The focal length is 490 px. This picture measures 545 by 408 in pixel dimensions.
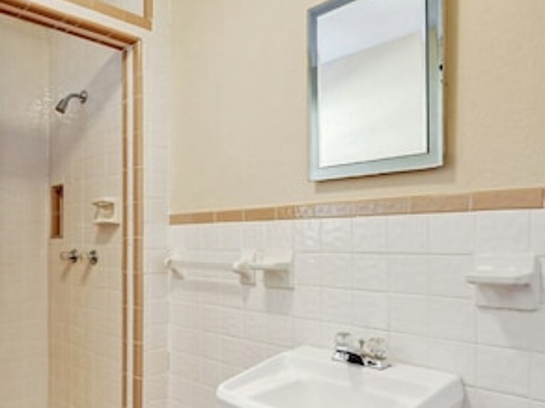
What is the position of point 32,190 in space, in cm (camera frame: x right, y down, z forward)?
(-142, -8, 269)

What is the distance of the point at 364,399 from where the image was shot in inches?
55.6

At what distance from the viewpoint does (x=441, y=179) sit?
58.8 inches

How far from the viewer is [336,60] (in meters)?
1.71

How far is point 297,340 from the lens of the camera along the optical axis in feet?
5.59

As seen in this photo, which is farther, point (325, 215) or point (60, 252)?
point (60, 252)

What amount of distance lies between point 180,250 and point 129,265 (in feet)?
0.78

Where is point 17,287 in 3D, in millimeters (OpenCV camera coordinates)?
(-1482, 486, 2566)

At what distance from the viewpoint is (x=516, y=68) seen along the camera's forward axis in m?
1.41

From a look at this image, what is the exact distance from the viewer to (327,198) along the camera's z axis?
1.70m

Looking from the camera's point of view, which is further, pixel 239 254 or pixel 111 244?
pixel 111 244

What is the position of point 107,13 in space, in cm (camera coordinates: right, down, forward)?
(-70, -78, 201)

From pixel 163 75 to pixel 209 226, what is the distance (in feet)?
2.44

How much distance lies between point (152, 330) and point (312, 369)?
83cm

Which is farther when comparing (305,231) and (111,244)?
(111,244)

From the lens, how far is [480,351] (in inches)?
54.4

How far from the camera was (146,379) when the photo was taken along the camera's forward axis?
201cm

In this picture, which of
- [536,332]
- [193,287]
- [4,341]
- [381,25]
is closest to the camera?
[536,332]

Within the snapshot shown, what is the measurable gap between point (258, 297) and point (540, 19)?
1112 millimetres

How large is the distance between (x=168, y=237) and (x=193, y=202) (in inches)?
8.4

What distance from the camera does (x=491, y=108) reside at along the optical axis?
144 cm

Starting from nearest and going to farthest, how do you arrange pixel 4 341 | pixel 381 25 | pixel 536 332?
pixel 536 332
pixel 381 25
pixel 4 341

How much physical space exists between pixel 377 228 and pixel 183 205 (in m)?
0.89
